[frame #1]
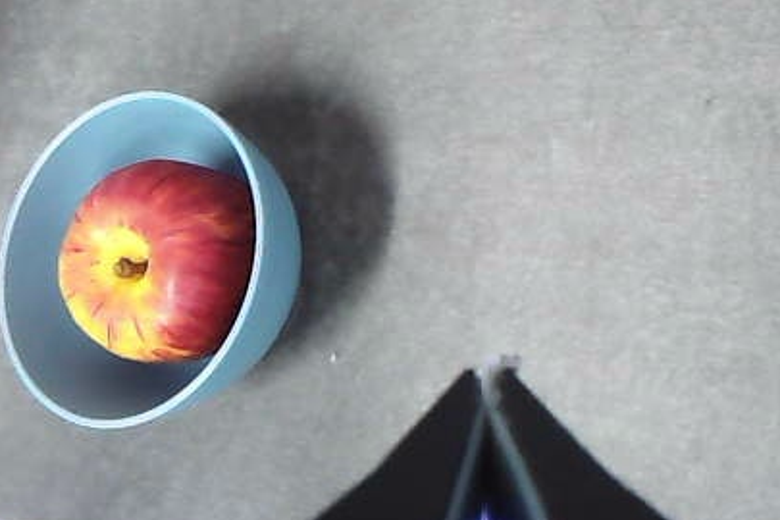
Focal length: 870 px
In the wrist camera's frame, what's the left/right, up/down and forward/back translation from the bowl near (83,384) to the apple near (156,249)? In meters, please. right: 0.040 m; up: 0.052 m; back: 0.033 m
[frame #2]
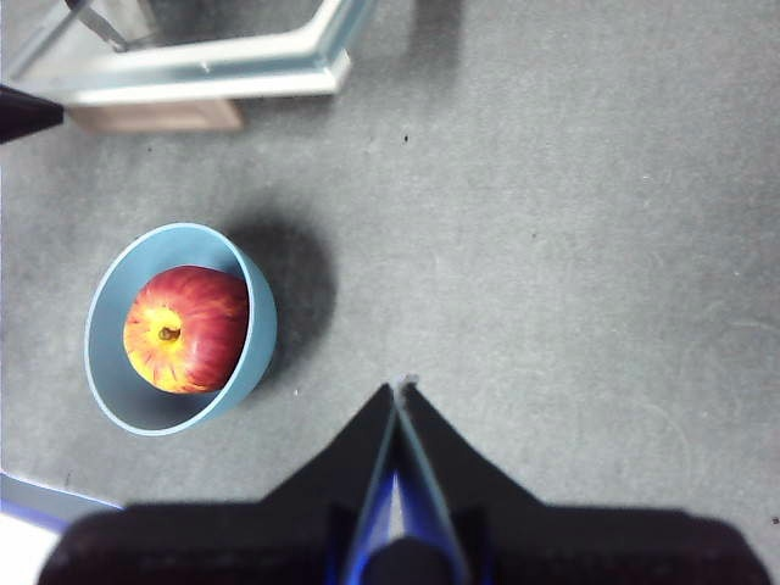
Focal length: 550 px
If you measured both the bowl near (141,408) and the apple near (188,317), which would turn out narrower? the apple
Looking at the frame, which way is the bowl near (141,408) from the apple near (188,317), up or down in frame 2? down
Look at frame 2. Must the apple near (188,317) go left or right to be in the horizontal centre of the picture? right
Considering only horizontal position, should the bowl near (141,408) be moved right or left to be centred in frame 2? right
